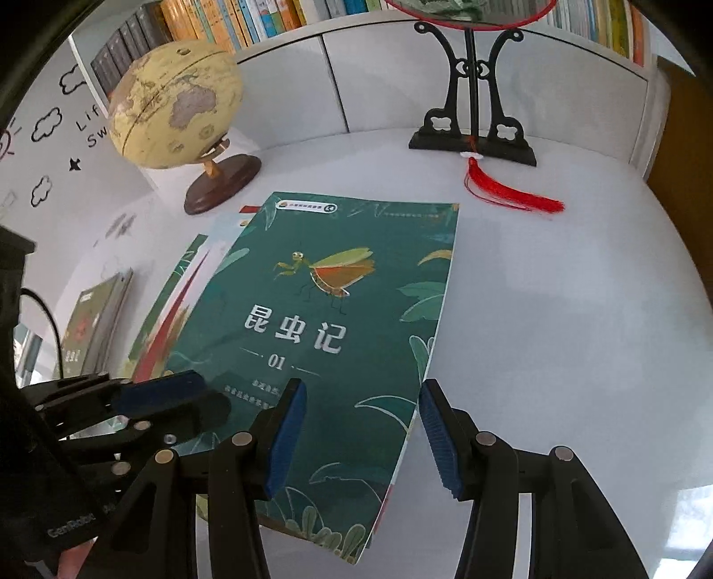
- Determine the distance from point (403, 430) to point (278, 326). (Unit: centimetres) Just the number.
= 9.1
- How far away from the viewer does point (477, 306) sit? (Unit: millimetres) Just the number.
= 170
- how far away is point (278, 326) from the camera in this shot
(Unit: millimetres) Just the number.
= 157
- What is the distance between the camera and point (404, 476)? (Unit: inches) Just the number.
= 5.0
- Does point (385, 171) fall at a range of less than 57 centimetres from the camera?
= yes
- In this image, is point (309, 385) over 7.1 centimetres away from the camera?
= yes
